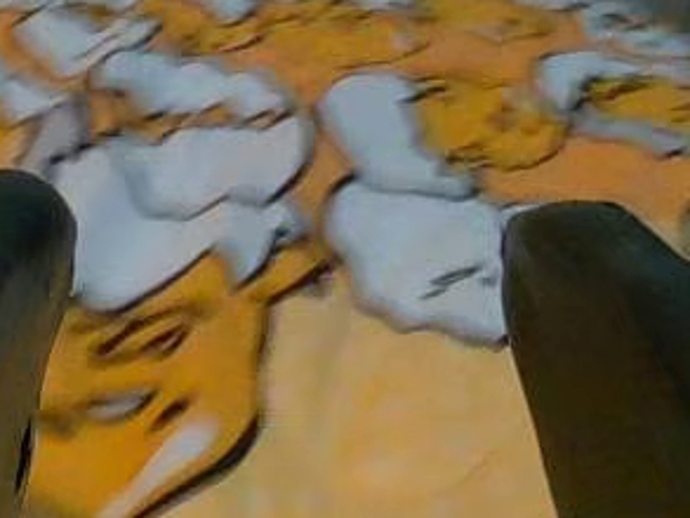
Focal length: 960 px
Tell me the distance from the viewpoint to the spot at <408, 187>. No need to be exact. 52 cm.
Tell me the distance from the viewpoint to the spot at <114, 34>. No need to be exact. 63 cm.
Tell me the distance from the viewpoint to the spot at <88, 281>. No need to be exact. 38 cm.
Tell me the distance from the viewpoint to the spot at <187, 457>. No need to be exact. 32 cm.
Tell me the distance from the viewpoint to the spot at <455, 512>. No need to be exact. 33 cm.
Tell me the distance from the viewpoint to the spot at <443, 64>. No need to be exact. 70 cm.
